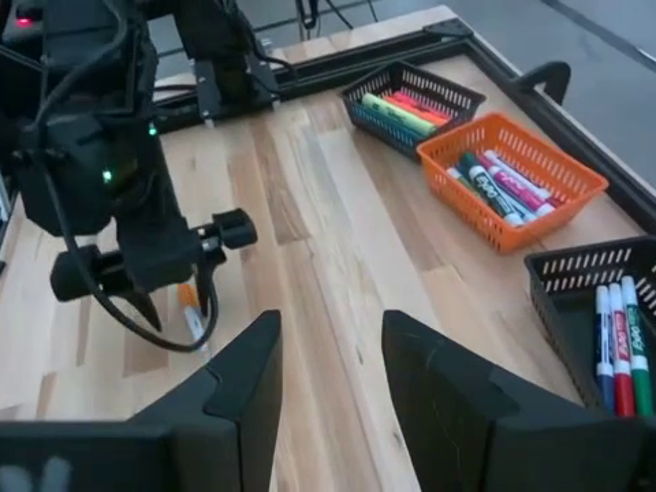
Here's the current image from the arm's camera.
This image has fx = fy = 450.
Is the orange basket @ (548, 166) positioned less than 0.3 metres from the arm's fingertips? Answer yes or no.
no
what's the side-to-side gap from the fingers to the marker @ (630, 294)
Use metres. Round it.
right by 0.28 metres
Can you tell how far the marker @ (630, 294) is from the camera, in metres? Round it.
around 0.38 metres
